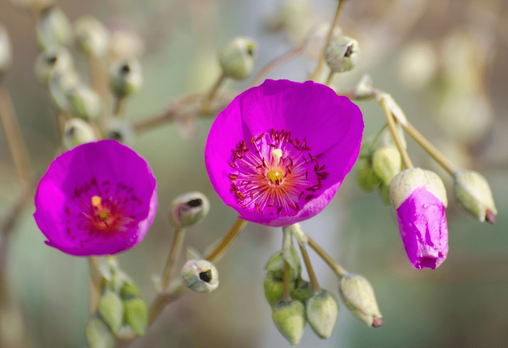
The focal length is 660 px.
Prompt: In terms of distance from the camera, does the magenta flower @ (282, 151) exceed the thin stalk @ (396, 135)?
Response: yep

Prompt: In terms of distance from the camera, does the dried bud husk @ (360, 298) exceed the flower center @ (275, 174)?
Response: nope

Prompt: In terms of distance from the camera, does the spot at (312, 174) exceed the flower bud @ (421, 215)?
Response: yep

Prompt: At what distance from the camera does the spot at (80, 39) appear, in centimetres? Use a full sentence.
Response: The range from the camera to the spot at (80, 39) is 22.3 cm.

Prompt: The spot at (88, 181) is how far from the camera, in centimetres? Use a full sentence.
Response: The spot at (88, 181) lies at roughly 19.5 cm from the camera.

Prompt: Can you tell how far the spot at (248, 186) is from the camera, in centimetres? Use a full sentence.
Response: The spot at (248, 186) has a depth from the camera of 20.5 cm.

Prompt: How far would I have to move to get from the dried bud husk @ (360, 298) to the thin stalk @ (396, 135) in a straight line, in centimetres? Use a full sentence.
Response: The distance separating the dried bud husk @ (360, 298) and the thin stalk @ (396, 135) is roughly 4.4 cm.

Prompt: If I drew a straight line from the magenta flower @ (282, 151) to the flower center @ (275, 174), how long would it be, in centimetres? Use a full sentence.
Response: The flower center @ (275, 174) lies at a distance from the magenta flower @ (282, 151) of about 0.8 cm.

